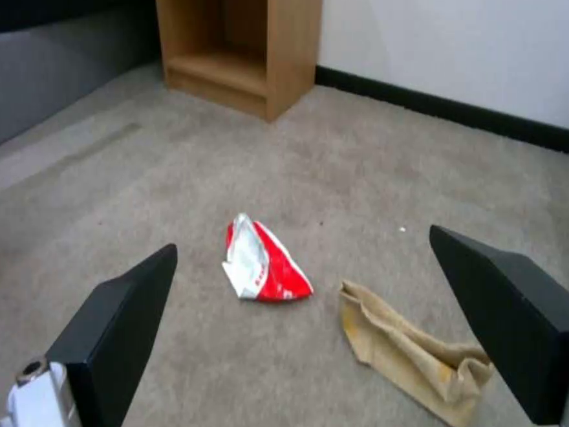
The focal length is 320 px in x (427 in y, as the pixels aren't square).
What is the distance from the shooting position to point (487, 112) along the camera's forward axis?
36.40 inches

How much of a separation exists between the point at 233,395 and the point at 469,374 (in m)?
0.270

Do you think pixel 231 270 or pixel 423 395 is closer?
pixel 423 395

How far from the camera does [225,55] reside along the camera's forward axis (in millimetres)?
1076

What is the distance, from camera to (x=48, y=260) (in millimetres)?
515

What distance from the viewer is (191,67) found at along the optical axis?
0.980 m

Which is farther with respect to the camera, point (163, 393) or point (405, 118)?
point (405, 118)

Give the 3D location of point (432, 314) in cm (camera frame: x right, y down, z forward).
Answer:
(21.9, 11.3, 48.1)

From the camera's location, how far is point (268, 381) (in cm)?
40.0

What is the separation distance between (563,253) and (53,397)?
77.4 centimetres

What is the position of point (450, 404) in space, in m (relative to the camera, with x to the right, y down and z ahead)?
(0.191, 0.164, 0.372)

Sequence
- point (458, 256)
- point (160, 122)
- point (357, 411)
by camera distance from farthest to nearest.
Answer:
point (160, 122) > point (357, 411) > point (458, 256)

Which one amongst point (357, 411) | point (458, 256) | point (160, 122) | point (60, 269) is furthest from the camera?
point (160, 122)

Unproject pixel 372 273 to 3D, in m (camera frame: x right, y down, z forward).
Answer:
(0.144, 0.075, 0.534)

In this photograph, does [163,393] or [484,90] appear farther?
[484,90]

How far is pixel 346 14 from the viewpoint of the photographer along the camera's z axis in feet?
3.304

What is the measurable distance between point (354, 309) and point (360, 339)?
32 millimetres

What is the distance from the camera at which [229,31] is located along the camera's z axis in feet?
3.905

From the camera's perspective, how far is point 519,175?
0.782 meters

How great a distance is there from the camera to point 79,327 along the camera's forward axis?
0.082 m

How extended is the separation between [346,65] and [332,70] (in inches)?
1.98

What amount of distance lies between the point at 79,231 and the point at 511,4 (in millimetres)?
1057

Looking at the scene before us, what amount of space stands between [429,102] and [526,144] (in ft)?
0.884
